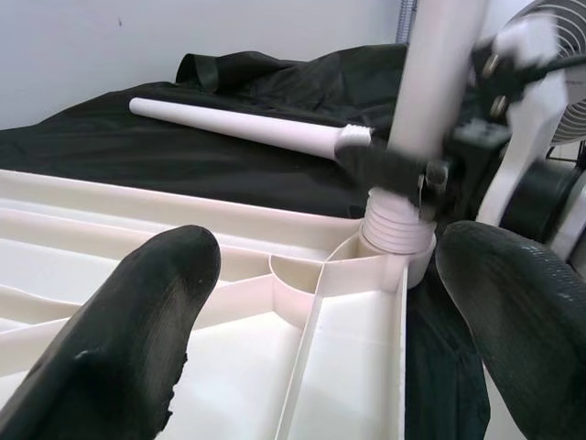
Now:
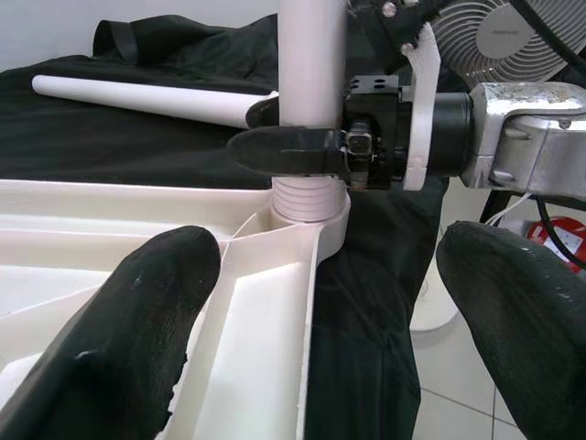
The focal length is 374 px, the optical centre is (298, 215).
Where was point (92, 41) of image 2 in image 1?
[176, 70]
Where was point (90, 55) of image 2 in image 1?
[173, 82]
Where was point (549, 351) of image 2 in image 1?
on the gripper
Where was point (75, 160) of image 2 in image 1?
[167, 174]
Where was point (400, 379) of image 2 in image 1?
[473, 395]
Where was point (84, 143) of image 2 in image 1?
[174, 159]
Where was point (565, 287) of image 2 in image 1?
on the gripper
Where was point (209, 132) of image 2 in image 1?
[283, 156]
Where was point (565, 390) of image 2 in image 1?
on the gripper
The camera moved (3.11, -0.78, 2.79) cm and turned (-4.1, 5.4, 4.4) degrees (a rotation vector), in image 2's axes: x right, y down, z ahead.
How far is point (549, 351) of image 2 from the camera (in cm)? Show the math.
Same point in image 1: it moves with the camera, so can't triangulate
Depth by eye ~ 6.3 cm
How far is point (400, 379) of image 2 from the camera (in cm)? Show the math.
Same point in image 1: (473, 395)
Lens distortion: small
Without the rotation = (473, 395) rotated by (4.1, -5.4, -4.4) degrees = (439, 345)
Shift in x = 439 - 400 = 39 px
Pixels from centre = 439 - 298 = 141 px
Depth = (focal length * move right - pixels from centre * move ahead) / shift = (374 * 3.11 - 141 * 2.79) / 39 = (1163.14 - 393.39) / 39 = 769.75 / 39 = 19.7 cm
